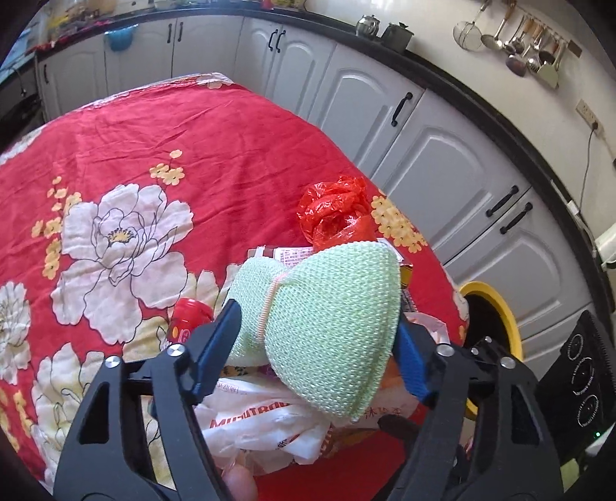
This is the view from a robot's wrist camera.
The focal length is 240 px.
[request] Which one is more distant from the lens: pixel (228, 404) or pixel (188, 145)?
1: pixel (228, 404)
2: pixel (188, 145)
[reply] 2
[request] Give me the direct distance from pixel (228, 404) to pixel (367, 267).
1: 1.0 centimetres
2: 4.8 centimetres
3: 10.5 centimetres
4: 2.2 centimetres
[reply] 3
[request] Is pixel (246, 122) set back farther from the camera than pixel (367, 267)?
1: No
2: Yes
[reply] 2
[request] How far away does pixel (330, 372) sit from the point where this was shot?
1: 0.9 centimetres
2: 2.0 centimetres
3: 8.9 centimetres
4: 4.2 centimetres
[reply] 3
[request] distance pixel (246, 122) and pixel (372, 260)
1: 31.9 centimetres
2: 20.3 centimetres
3: 12.9 centimetres
[reply] 1
[request] Let me know the depth of pixel (372, 260).
1: 10.3 centimetres
2: 5.8 centimetres
[reply] 1
[request] What's the camera depth reading for pixel (379, 247)?
1: 10.6 centimetres
2: 5.7 centimetres
3: 19.5 centimetres
[reply] 1
